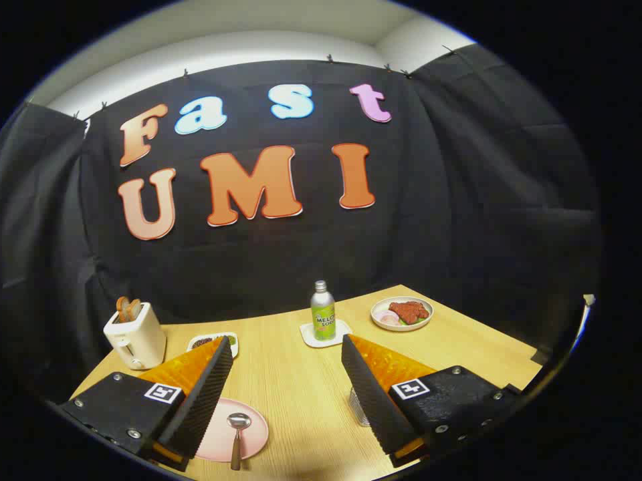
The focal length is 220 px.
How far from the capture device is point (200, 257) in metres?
0.729

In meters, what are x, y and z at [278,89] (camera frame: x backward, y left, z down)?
(-0.702, 0.140, -0.735)

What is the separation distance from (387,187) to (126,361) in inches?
43.84

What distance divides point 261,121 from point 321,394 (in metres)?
0.972

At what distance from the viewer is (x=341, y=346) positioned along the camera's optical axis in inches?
19.00

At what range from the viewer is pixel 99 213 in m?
0.580

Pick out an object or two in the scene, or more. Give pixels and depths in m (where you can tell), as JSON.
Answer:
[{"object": "wire cutlery holder", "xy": [358, 409]}, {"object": "tabletop", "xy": [293, 394], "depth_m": 0.315}, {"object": "pink plate", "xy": [247, 438]}]

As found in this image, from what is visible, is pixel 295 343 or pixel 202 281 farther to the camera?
pixel 202 281

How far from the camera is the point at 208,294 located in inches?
29.60

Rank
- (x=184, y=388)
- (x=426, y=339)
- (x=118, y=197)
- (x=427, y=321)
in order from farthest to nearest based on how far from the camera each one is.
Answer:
(x=118, y=197)
(x=427, y=321)
(x=426, y=339)
(x=184, y=388)

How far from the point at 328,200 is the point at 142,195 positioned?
74.4 centimetres

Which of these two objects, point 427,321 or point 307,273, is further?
point 307,273

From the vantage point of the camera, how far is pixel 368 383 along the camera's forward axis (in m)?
0.082

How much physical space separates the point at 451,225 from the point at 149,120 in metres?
1.510

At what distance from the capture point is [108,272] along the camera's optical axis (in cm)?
61.6

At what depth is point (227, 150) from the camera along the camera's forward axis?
27.44 inches

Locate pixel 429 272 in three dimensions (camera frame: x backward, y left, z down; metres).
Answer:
(-0.966, -0.531, 0.166)

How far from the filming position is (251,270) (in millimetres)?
781
